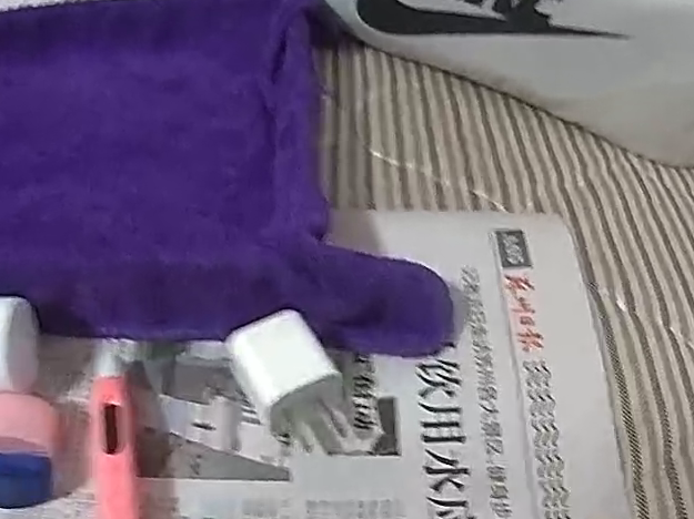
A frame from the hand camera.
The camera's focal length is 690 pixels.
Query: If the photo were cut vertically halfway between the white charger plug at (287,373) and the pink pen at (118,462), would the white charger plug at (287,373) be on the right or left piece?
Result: right
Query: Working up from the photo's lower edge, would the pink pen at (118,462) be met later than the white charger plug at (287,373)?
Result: no
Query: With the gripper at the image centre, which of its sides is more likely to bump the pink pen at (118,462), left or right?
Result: left
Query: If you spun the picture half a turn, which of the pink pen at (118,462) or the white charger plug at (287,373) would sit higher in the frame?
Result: the pink pen
